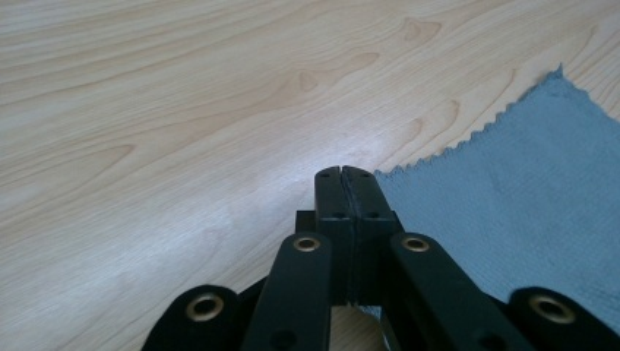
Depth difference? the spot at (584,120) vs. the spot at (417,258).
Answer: ~14.6 cm.
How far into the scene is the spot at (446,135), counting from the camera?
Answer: ~19.3 cm.
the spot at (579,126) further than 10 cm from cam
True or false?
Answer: True.
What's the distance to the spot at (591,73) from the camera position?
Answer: ~24.0 cm.
